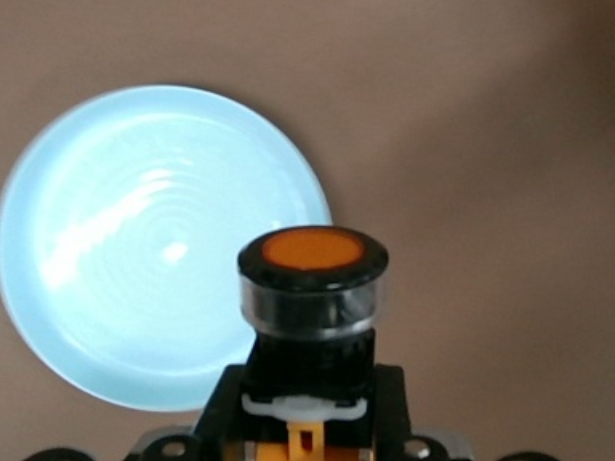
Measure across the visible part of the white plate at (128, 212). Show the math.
Actual span ~ 18.3 cm
Opposite edges: (59, 375), (230, 99)
Span in the image = sqrt((230 - 59)**2 + (375 - 99)**2) = 325 px
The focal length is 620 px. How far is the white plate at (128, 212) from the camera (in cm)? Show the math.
Depth = focal length * actual span / span in the image = 620 * 18.3 / 325 = 34.9 cm
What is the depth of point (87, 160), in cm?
34.6
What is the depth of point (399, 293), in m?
0.382
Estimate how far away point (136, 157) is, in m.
0.350
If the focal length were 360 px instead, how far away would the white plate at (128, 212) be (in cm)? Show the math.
Depth = focal length * actual span / span in the image = 360 * 18.3 / 325 = 20.3 cm
